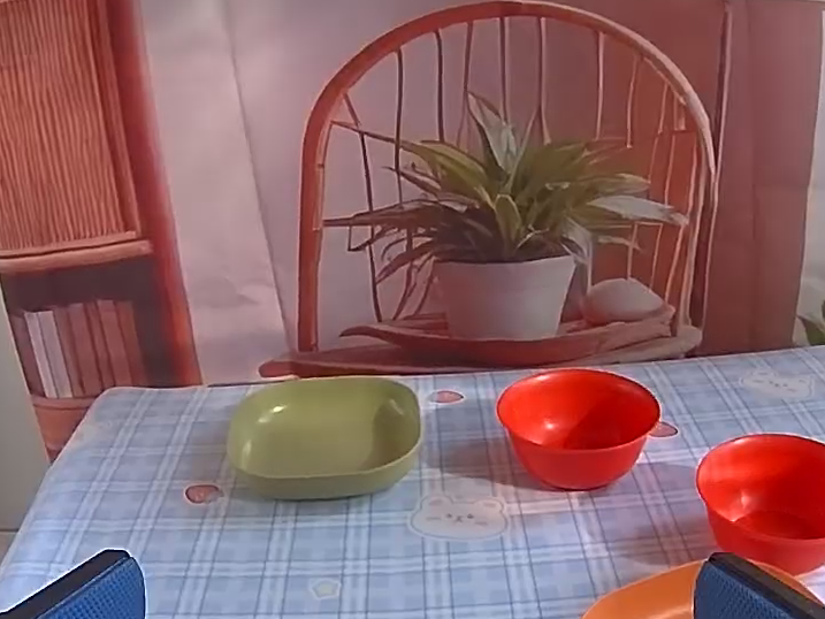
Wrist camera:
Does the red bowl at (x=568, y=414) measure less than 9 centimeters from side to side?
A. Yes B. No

B.

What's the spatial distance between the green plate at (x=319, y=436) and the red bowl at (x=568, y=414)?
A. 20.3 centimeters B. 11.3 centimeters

A.

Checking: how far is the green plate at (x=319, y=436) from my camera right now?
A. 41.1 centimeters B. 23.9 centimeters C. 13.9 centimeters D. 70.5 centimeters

D.

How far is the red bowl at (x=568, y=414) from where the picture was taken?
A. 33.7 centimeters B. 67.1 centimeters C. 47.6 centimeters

B.

